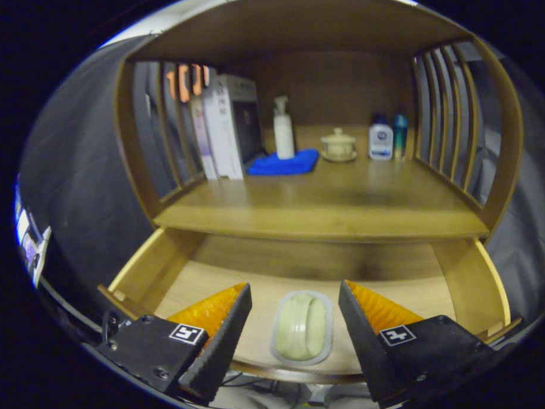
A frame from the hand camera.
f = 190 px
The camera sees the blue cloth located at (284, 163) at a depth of 39.0 cm.
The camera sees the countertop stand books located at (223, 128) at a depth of 35.2 cm.
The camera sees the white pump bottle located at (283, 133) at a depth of 43.6 cm.
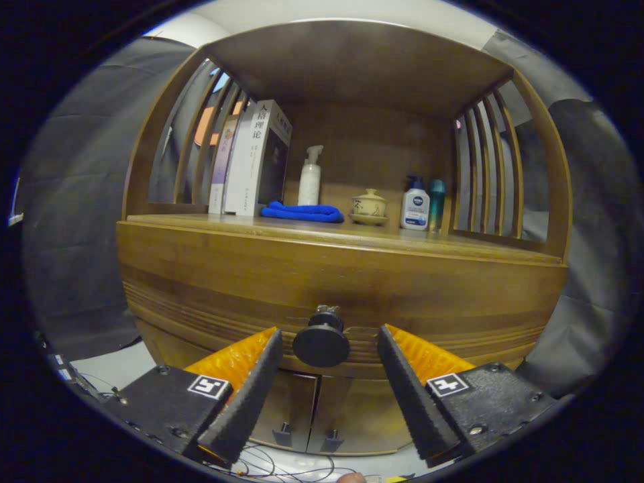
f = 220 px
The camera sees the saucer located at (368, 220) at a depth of 41.9 cm.
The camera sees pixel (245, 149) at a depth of 34.2 cm.
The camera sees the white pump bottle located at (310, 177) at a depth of 44.9 cm.
